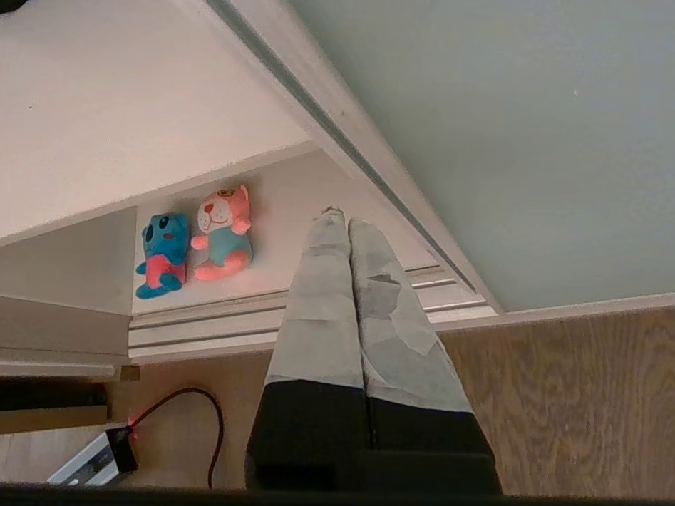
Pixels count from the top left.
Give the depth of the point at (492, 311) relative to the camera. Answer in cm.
74.7 cm.

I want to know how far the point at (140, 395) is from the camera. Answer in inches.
41.4 in.

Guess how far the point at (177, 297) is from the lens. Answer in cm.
98.2 cm.

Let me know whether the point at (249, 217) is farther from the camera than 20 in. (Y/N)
Y.

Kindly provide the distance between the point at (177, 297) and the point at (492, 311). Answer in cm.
64.1 cm.

